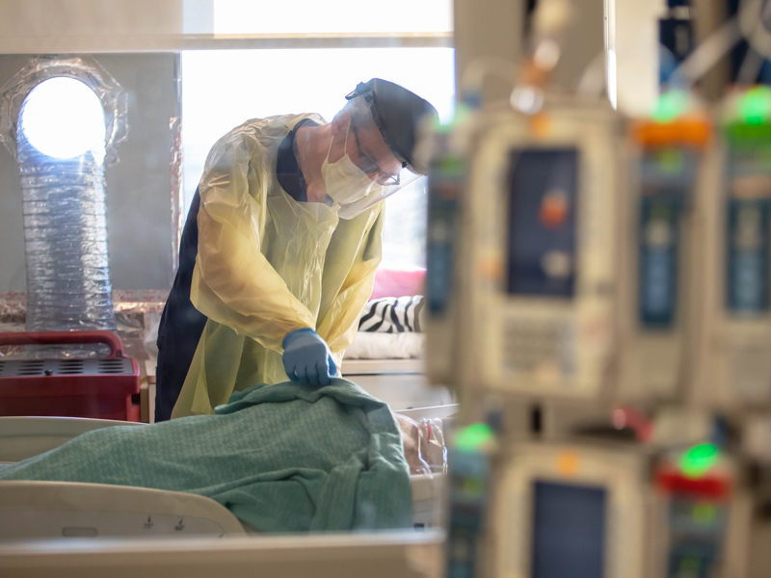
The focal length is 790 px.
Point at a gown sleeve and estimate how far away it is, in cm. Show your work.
Location: (238, 250)
Edges: (219, 141), (259, 343)
Apparent size = sqrt((259 - 219)^2 + (343 - 141)^2) = 206 px
Real size: about 43.7 cm
Depth = focal length * real size / apparent size = 790 * 43.7 / 206 = 167.6 cm
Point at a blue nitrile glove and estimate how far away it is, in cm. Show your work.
Location: (307, 357)
Edges: (290, 331), (326, 384)
Apparent size = sqrt((326 - 290)^2 + (384 - 331)^2) = 64 px
Real size: about 12.9 cm
Depth = focal length * real size / apparent size = 790 * 12.9 / 64 = 159.2 cm
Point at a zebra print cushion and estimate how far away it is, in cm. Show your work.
Location: (392, 315)
Edges: (358, 320), (422, 310)
Apparent size = sqrt((422 - 358)^2 + (320 - 310)^2) = 65 px
Real size: about 14.9 cm
Depth = focal length * real size / apparent size = 790 * 14.9 / 65 = 181.1 cm
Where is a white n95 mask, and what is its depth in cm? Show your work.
Location: (346, 178)
Edges: (330, 143), (358, 199)
Apparent size = sqrt((358 - 330)^2 + (199 - 143)^2) = 63 px
Real size: about 13.8 cm
Depth = focal length * real size / apparent size = 790 * 13.8 / 63 = 173.0 cm
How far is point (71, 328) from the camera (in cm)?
171.8
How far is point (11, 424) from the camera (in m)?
1.66
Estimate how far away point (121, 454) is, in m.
1.38
